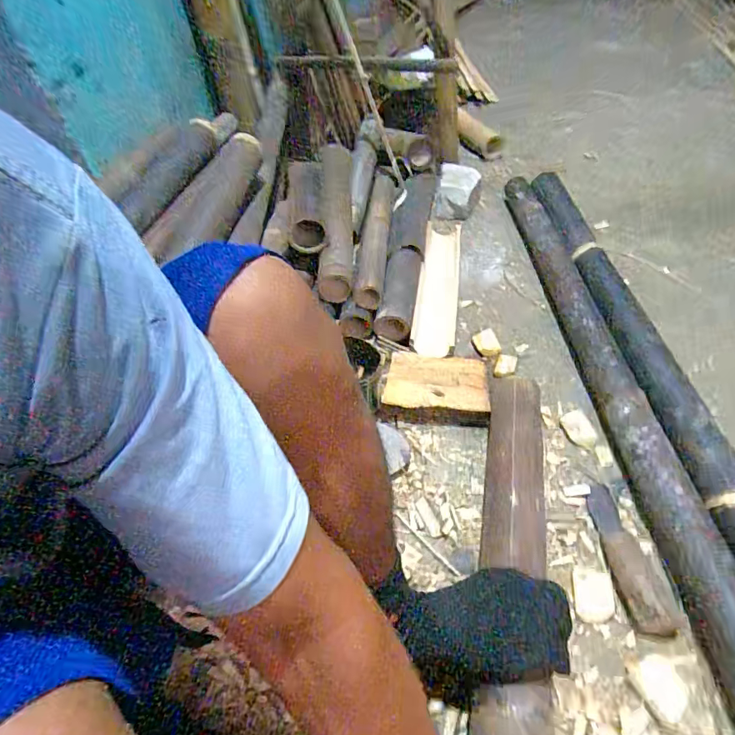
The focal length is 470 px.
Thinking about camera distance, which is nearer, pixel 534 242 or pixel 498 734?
pixel 498 734

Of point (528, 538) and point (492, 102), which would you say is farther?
point (492, 102)

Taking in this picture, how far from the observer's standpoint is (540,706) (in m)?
0.427

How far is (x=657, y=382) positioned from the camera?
0.686 m

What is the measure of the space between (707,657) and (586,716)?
0.150m

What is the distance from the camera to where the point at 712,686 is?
19.37 inches

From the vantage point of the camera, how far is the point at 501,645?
0.469 meters

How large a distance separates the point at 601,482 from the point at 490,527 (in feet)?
0.558

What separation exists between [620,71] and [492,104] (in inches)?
15.11

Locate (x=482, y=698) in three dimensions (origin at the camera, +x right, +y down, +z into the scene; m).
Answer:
(0.109, 0.314, 0.445)

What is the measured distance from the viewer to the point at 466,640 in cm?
47.9

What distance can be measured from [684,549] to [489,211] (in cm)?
80.6

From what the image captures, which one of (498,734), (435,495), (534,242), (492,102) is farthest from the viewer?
(492,102)

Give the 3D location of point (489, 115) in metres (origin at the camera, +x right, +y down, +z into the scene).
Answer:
(0.396, -0.817, 1.523)

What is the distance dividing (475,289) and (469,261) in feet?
0.237

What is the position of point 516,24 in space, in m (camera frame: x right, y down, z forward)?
(0.376, -0.867, 1.187)

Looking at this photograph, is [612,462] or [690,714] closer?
[690,714]

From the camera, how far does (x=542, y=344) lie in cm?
83.0

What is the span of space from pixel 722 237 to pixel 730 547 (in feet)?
2.611

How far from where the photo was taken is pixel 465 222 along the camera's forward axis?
1.118 metres

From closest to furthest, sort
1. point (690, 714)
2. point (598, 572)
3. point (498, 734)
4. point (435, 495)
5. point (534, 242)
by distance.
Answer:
point (498, 734)
point (690, 714)
point (598, 572)
point (435, 495)
point (534, 242)

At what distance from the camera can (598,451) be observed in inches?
27.17

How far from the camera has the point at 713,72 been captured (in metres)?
1.112
